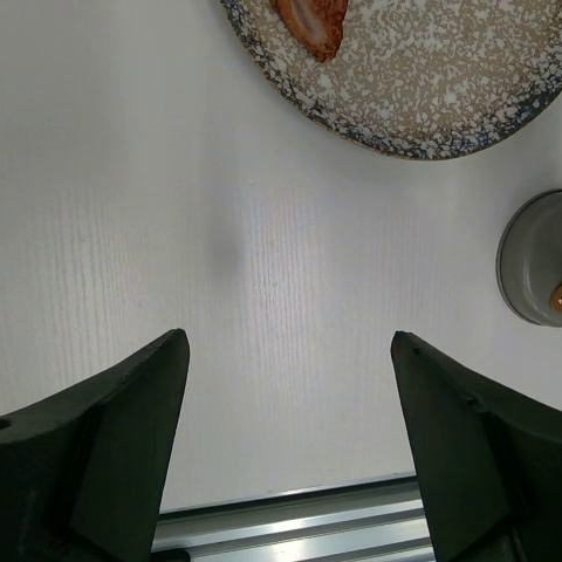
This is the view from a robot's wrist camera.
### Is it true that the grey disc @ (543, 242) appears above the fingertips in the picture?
Yes.

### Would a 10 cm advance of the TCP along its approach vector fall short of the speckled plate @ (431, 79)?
Yes

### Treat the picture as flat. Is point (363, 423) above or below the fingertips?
In the picture, point (363, 423) is below the fingertips.

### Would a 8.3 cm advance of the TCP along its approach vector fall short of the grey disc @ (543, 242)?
Yes

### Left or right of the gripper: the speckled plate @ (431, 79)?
To reach the speckled plate @ (431, 79), the hand has to go right.

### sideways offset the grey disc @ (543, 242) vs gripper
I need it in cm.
Measured sideways from the fingers, the position of the grey disc @ (543, 242) is 18.2 cm to the right.

